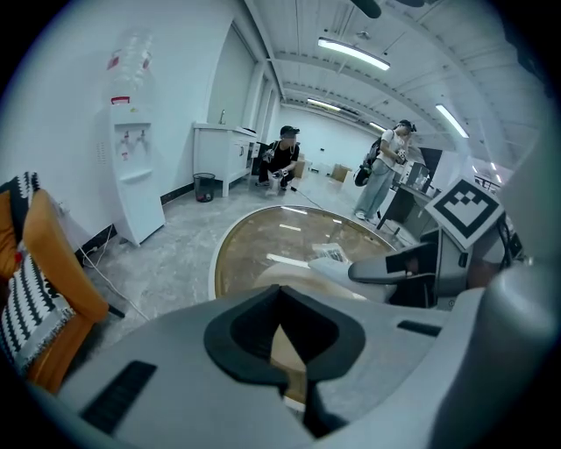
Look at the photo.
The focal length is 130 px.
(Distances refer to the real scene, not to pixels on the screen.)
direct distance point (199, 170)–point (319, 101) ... 5.0 m
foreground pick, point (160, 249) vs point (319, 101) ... point (160, 249)
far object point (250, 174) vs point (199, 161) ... point (250, 174)
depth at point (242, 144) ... 1.5 m
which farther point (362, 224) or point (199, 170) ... point (362, 224)
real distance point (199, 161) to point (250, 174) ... 1.1 m
